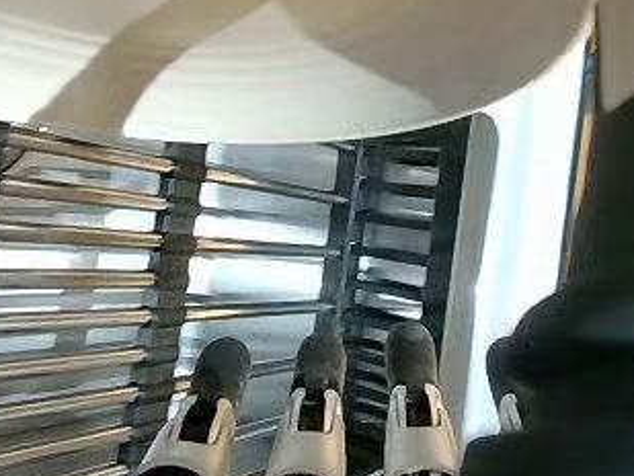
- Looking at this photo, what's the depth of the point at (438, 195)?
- 31.9 cm
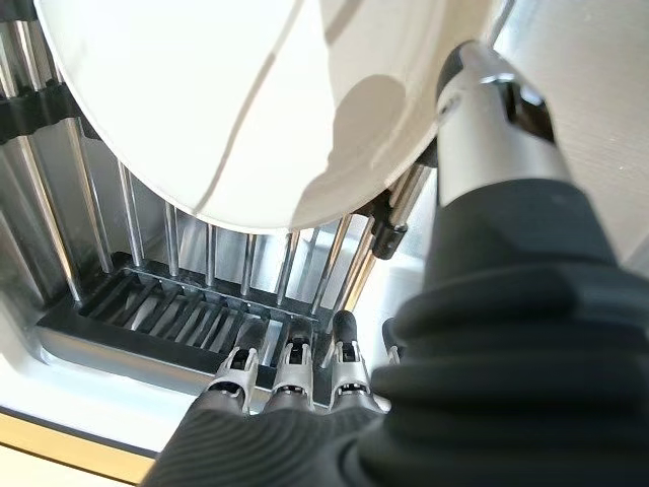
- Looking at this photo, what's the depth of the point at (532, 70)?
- 28.5 cm
